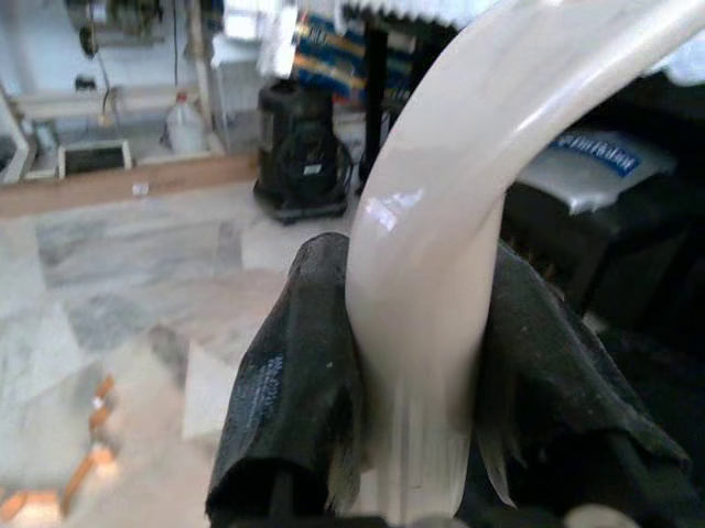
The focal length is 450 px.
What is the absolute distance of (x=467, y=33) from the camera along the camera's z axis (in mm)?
74

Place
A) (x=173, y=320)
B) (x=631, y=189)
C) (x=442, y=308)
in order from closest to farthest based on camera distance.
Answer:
(x=442, y=308), (x=631, y=189), (x=173, y=320)

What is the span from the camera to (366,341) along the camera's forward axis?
0.063 meters

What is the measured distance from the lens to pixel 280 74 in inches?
52.52

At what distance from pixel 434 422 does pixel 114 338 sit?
1.107 m

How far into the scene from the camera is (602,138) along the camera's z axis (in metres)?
0.812

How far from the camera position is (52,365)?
946mm

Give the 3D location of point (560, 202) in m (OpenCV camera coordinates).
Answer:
(0.346, -0.089, 0.741)

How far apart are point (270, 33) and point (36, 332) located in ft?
3.412

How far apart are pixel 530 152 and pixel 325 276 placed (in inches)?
1.45

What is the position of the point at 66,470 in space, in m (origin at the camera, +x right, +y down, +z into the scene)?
(-0.497, 0.374, 0.772)

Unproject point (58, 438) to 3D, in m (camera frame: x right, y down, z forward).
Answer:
(-0.542, 0.337, 0.818)

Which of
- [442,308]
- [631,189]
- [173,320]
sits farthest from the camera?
[173,320]

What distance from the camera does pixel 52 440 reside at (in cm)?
81.4

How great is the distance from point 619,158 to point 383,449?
0.872 meters

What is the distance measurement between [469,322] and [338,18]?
4.623ft

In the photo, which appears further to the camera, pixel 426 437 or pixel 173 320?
pixel 173 320

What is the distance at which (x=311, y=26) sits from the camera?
1.283 meters

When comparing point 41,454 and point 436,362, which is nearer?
point 436,362

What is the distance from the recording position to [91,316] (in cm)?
106.4

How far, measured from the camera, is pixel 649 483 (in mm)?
59

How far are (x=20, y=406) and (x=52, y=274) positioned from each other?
43.4cm
